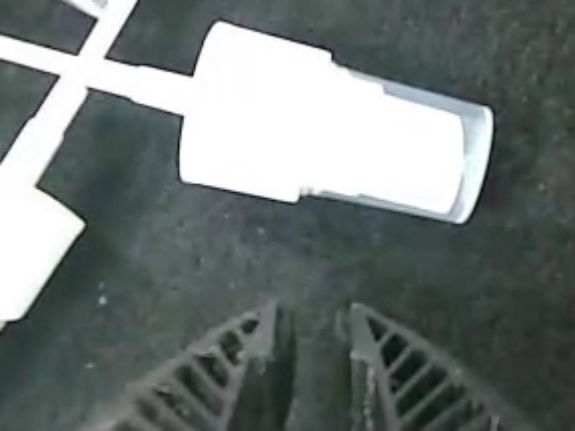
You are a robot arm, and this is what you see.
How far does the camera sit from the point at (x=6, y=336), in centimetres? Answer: I'd estimate 15.1 cm.
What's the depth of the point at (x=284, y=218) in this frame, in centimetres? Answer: Maybe 14.3 cm.
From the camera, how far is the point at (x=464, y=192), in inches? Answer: The depth is 5.3 in.
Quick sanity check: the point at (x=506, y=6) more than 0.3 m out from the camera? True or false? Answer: false
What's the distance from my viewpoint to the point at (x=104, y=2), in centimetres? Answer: It's roughly 14.1 cm from the lens.
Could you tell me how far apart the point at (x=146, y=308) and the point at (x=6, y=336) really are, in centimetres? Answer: Close to 2.3 cm.
